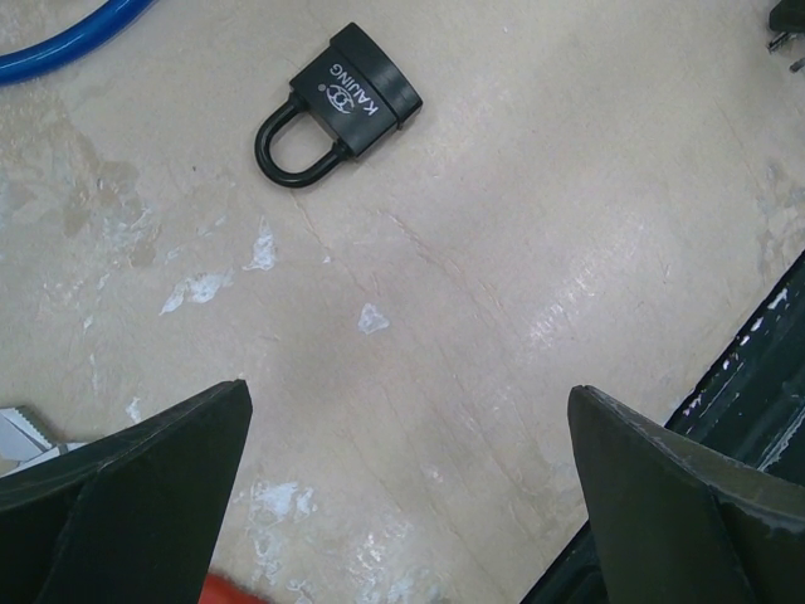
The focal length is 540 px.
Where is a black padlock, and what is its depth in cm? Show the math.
Pixel: (351, 88)
Edges: (271, 178), (389, 60)
Span in the image = sqrt((389 - 271)^2 + (178 - 60)^2) = 167 px
Real span ≈ 8.7 cm
Depth = focal length * real span / span in the image = 540 * 8.7 / 167 = 28.1 cm
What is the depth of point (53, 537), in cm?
7.1
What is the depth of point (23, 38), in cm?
27.6
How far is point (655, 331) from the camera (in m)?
0.337
